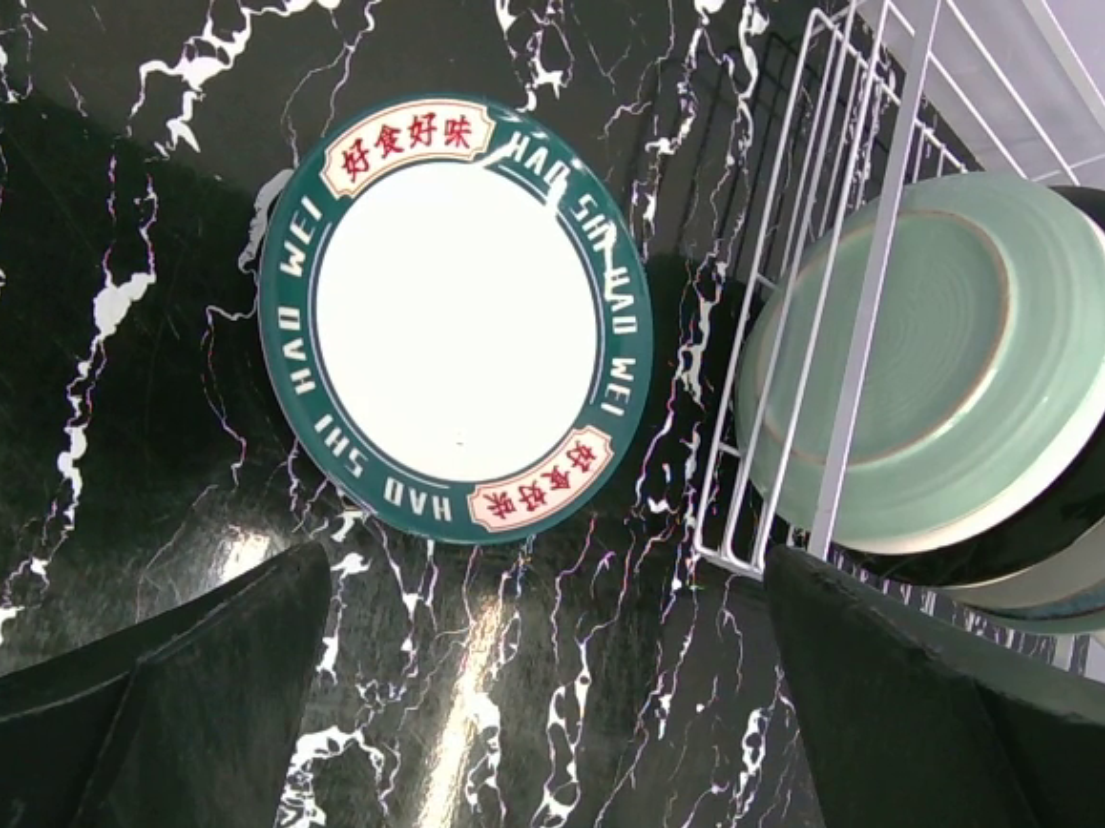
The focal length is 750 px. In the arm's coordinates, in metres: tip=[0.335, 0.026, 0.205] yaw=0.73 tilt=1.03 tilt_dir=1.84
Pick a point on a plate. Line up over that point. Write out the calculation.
Plate: at (455, 315)
Spot straight below the gripper: (274, 511)
Offset right in the picture ~ 0.077 m
Offset up in the picture ~ 0.089 m
Picture right, in the arm's axes = (cos(yaw), sin(yaw)) = (cos(0.73), sin(0.73)) = (0.745, 0.667)
Picture up, in the arm's axes = (-sin(yaw), cos(yaw)) = (-0.667, 0.745)
Move = offset right * picture right + offset up * picture up = 0.077 * (0.745, 0.667) + 0.089 * (-0.667, 0.745) = (-0.002, 0.118) m
New position = tip + move = (0.335, 0.026) + (-0.002, 0.118) = (0.333, 0.144) m
Distance to move = sqrt((-0.002)**2 + 0.118**2) = 0.118 m
Lined up already (within 0.02 m)? 0.118 >= 0.02, so no
